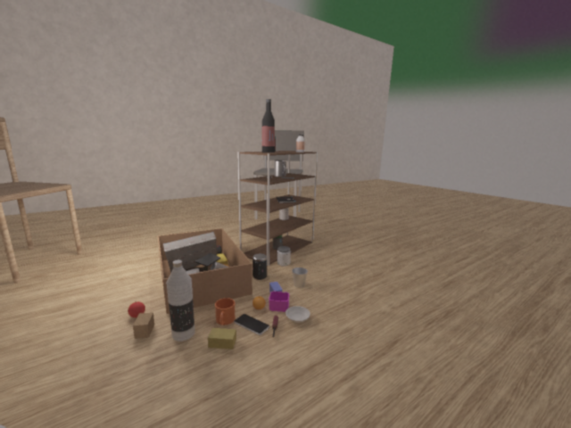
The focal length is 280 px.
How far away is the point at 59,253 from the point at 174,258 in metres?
0.939

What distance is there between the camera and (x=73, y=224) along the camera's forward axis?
1.753m

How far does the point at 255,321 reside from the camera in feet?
3.863

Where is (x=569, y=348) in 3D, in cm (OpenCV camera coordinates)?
(110.4, 52.1, 107.6)

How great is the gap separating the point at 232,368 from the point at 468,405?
2.430ft

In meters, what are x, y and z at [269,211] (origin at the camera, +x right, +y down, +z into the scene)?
(-0.093, -0.013, 1.642)

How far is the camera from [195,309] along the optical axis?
1261 mm

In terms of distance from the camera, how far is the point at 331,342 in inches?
42.32

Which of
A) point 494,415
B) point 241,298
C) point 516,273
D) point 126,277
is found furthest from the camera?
point 516,273

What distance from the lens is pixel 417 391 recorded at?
0.872 metres

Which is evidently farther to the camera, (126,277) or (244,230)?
(244,230)

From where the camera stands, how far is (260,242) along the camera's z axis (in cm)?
209.1

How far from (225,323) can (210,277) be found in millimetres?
221

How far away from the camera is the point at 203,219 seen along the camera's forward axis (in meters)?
2.648

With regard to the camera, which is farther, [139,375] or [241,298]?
[241,298]

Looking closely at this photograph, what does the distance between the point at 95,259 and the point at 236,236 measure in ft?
3.093

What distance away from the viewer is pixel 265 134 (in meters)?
1.606

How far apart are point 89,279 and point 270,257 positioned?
3.342ft

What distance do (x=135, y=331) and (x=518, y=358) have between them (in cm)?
143.5

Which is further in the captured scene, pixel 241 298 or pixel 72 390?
pixel 241 298

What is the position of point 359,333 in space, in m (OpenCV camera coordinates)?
(0.303, 0.489, 1.128)

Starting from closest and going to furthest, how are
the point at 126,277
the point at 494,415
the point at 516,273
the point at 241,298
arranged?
the point at 494,415, the point at 241,298, the point at 126,277, the point at 516,273

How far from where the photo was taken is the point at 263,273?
5.027 ft
